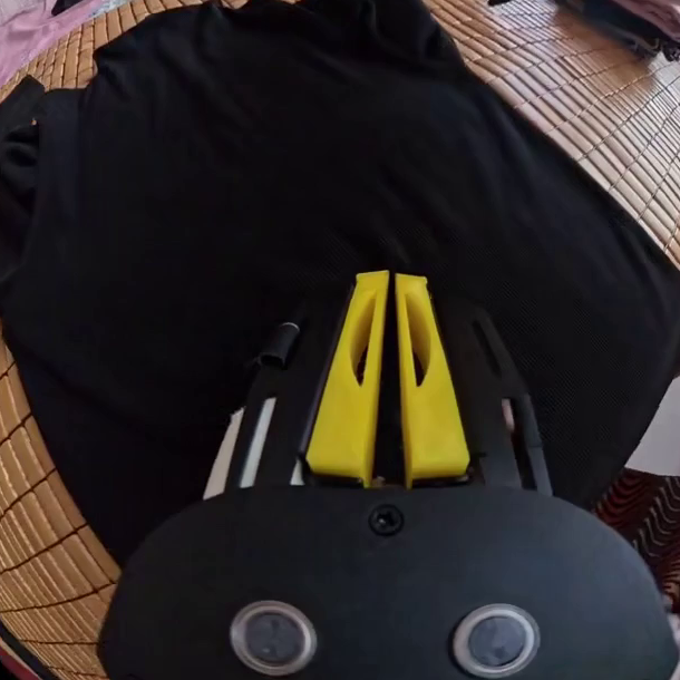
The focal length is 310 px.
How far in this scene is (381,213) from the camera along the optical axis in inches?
7.98

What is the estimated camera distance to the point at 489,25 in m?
0.262

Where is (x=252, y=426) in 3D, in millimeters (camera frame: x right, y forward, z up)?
(-22, 77, -21)

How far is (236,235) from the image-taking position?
201 millimetres

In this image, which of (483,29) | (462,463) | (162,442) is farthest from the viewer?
(483,29)

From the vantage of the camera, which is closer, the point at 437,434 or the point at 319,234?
the point at 437,434

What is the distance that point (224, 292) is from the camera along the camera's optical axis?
19.5 centimetres

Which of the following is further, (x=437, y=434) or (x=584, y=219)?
(x=584, y=219)

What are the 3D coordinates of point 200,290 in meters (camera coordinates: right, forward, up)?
(-0.092, 0.195, 0.029)

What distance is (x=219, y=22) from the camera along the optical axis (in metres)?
0.244

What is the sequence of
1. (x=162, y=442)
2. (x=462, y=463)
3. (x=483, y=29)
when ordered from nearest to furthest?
(x=462, y=463), (x=162, y=442), (x=483, y=29)

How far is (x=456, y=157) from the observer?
0.211m

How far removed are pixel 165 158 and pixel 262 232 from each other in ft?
0.398

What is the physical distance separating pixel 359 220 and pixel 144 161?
0.642 ft

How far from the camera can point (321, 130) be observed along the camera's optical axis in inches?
8.53

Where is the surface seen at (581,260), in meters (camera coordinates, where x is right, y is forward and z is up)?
(0.190, 0.194, 0.056)

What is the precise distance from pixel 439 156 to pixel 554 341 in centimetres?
16.9

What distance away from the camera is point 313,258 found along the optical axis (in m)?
0.198

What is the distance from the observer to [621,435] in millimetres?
183

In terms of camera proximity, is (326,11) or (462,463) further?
(326,11)

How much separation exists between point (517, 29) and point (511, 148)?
1.038 ft

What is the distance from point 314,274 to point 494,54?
37.6cm

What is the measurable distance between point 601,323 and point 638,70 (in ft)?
2.025
